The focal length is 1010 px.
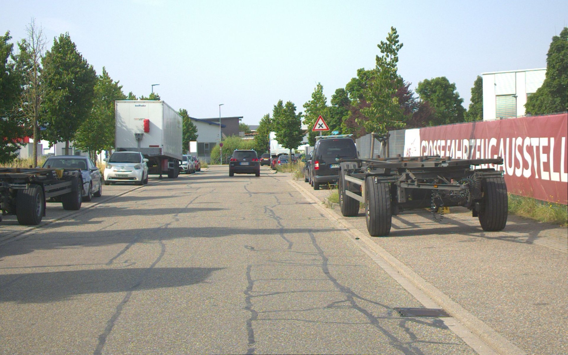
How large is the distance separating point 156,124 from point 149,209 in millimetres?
27125

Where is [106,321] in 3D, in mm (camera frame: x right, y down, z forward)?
(-1629, 1357, 9381)

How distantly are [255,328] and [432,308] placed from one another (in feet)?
6.98

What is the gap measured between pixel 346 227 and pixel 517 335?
12146 millimetres

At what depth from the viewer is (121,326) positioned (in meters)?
9.07

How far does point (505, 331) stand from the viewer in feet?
28.5

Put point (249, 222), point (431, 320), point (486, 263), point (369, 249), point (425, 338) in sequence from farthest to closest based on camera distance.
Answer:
point (249, 222), point (369, 249), point (486, 263), point (431, 320), point (425, 338)

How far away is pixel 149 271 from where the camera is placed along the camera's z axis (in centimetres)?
1323

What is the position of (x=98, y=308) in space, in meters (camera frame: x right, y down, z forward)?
(-1.86, 1.36, 10.27)

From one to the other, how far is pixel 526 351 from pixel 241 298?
380cm

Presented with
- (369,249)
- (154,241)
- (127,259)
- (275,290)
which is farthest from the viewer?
(154,241)

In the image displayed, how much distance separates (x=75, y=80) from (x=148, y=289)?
33556 mm

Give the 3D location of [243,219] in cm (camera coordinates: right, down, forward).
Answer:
(-86, 101, 2263)

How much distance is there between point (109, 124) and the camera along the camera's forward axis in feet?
171

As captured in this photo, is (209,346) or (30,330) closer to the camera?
(209,346)

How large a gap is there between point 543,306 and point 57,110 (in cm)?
3742

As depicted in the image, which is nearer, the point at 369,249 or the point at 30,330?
the point at 30,330

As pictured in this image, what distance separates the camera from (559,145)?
19496 millimetres

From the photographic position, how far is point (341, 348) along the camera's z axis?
26.7ft

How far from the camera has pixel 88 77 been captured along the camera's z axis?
44549mm

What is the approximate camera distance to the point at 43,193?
22.0 m

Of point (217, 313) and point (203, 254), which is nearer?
point (217, 313)

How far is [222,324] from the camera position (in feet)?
30.3
